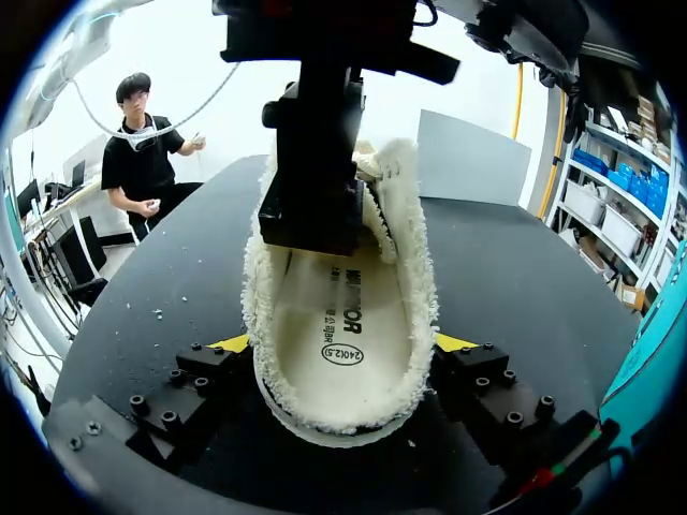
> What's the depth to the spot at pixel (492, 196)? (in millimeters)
approximately 363 millimeters
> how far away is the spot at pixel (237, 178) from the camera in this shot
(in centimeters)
approximately 39.6 centimeters
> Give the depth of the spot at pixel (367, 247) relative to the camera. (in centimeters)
approximately 15.0 centimeters
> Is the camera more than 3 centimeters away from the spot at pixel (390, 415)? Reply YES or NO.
YES
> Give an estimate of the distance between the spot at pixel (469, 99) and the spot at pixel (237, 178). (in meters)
approximately 1.505 meters
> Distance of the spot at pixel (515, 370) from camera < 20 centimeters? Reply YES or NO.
YES
